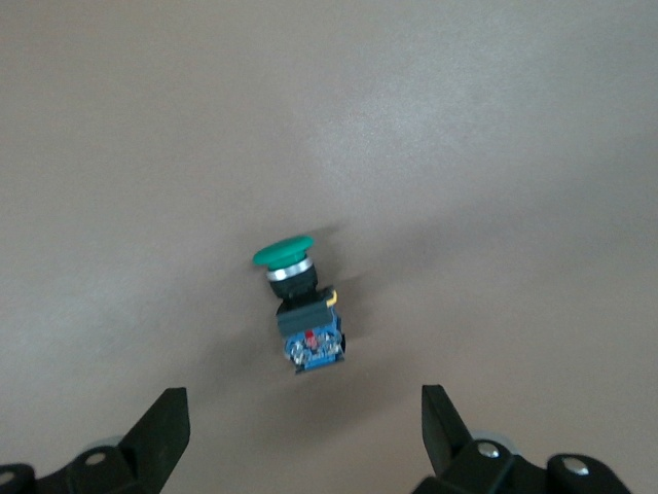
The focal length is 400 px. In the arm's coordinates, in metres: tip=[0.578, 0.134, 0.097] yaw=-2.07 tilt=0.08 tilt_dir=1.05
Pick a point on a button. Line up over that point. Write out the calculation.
Button: at (301, 306)
Where the gripper would land: (321, 333)
Offset right in the image ≈ -0.011 m
Offset up in the image ≈ 0.017 m
Image right, in the arm's axes = (cos(yaw), sin(yaw)) = (cos(-2.07), sin(-2.07)) = (-0.479, -0.878)
Image up, in the arm's axes = (-sin(yaw), cos(yaw)) = (0.878, -0.479)
Move = offset right × image right + offset up × image up = -0.011 × (-0.479, -0.878) + 0.017 × (0.878, -0.479) = (0.020, 0.002) m
New position = tip + move = (0.578, 0.134) + (0.020, 0.002) = (0.598, 0.136) m
Distance to move = √(0.020² + 0.002²) = 0.02010 m
Already lined up (within 0.02 m)? 0.02010 ≥ 0.02, so no
